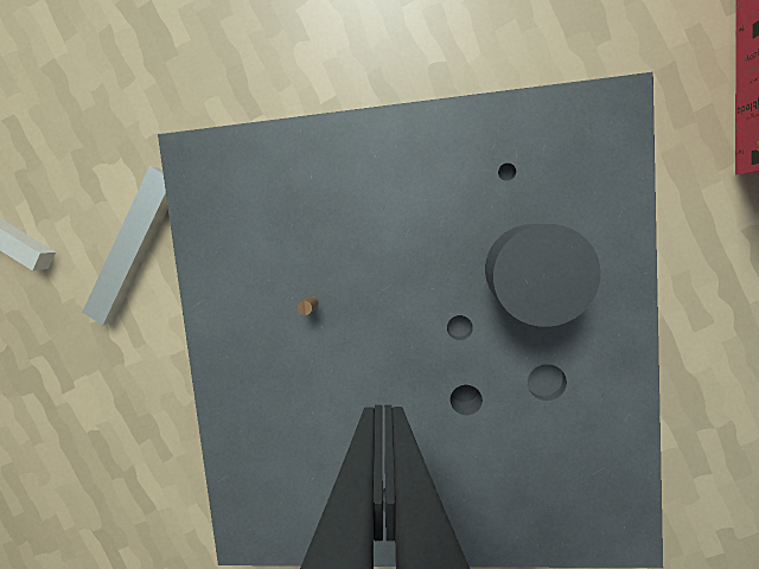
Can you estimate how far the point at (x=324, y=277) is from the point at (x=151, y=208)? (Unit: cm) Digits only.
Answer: 10
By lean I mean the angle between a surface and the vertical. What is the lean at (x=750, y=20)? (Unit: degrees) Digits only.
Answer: 0
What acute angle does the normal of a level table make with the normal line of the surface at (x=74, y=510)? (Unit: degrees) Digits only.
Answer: 0
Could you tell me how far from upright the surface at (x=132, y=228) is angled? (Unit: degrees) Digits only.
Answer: 90
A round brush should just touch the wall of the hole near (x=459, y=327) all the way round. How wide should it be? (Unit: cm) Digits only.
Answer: 1
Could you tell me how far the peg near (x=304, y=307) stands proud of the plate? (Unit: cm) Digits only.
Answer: 1
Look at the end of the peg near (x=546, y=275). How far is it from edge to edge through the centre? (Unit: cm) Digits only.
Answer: 4
